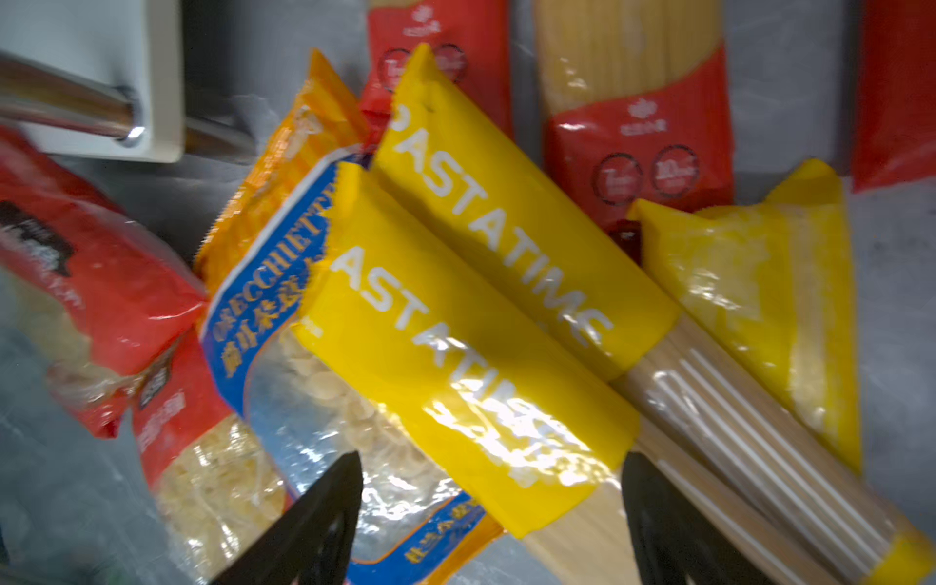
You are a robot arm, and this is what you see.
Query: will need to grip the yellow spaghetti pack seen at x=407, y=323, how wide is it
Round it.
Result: 7 cm.
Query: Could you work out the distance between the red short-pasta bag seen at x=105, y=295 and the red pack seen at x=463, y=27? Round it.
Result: 26 cm.
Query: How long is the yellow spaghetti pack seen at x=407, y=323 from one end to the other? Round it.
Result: 14 cm.
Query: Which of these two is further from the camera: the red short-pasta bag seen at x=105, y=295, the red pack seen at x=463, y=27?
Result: The red short-pasta bag.
